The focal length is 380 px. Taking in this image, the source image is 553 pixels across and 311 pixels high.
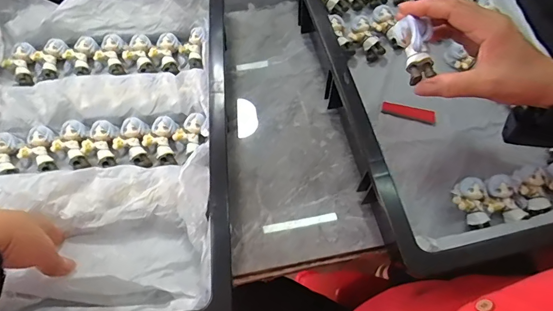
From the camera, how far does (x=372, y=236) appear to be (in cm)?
40.7

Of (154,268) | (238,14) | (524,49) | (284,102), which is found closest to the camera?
(524,49)

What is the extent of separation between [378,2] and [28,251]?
48.2 cm

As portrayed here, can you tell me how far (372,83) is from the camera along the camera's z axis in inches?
19.18

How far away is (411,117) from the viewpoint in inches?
17.87

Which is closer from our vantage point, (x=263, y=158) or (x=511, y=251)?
(x=511, y=251)

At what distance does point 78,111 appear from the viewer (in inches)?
17.44

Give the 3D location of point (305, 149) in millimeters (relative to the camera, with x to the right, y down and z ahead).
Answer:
(35, -7, 453)

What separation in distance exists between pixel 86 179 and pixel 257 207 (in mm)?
182

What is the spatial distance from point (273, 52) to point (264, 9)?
3.07 inches

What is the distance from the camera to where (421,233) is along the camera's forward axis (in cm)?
39.4

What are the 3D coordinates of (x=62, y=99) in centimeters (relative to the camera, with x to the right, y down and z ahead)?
(-25.0, -6.5, 44.3)

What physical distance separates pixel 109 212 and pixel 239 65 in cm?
24.5

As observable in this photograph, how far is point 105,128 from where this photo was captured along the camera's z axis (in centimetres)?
43.1

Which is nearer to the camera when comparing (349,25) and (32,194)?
(32,194)

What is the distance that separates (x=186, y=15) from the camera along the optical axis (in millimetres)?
490

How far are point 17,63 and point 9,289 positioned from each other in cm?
27.5

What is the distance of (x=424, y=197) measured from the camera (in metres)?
0.42

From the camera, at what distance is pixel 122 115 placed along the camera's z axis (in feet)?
1.45

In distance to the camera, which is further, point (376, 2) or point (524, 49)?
point (376, 2)

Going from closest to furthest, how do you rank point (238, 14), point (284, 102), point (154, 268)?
point (154, 268) → point (284, 102) → point (238, 14)

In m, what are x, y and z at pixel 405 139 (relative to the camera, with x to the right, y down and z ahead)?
(0.151, -0.018, 0.447)

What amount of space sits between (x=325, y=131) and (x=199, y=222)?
0.19 m
